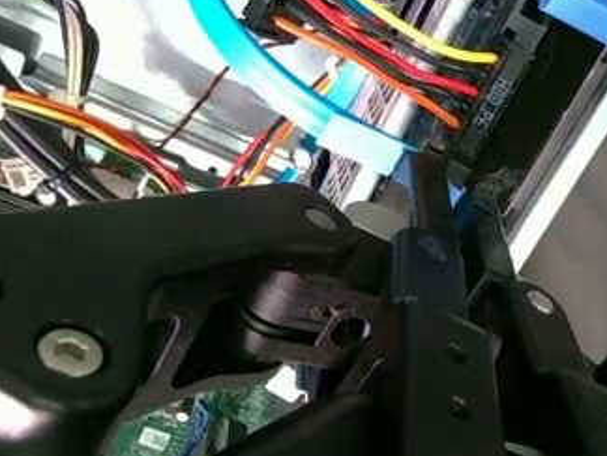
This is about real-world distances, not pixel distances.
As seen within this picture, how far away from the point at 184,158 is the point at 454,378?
25.4 centimetres

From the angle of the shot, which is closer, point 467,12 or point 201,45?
point 467,12

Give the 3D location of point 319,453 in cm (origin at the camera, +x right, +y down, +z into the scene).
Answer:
(0.2, 2.4, 7.8)

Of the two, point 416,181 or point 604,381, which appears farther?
point 416,181

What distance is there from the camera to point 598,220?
0.843ft

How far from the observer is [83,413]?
0.069m

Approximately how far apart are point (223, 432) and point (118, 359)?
268 millimetres

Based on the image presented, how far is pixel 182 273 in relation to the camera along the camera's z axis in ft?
0.294

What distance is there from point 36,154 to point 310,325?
156 millimetres

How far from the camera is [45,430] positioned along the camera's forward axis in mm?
68

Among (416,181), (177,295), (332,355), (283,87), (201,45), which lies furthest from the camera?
(201,45)

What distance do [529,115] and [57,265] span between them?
10.9cm

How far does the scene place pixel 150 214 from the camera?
0.096m

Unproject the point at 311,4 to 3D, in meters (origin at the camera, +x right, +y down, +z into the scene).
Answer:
(0.002, -0.045, 0.152)

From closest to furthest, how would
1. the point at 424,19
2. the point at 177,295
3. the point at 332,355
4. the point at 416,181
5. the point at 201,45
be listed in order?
the point at 177,295
the point at 332,355
the point at 416,181
the point at 424,19
the point at 201,45

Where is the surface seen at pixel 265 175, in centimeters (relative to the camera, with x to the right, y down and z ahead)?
(-1.3, -1.8, 25.8)

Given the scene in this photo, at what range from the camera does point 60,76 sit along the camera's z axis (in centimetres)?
31.0

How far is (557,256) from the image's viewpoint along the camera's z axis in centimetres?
27.8

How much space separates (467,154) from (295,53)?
0.528 ft

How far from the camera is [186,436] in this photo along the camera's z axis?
364mm

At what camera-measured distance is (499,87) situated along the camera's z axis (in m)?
0.146

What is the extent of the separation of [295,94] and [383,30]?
0.023 metres

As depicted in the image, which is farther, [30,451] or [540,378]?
[540,378]
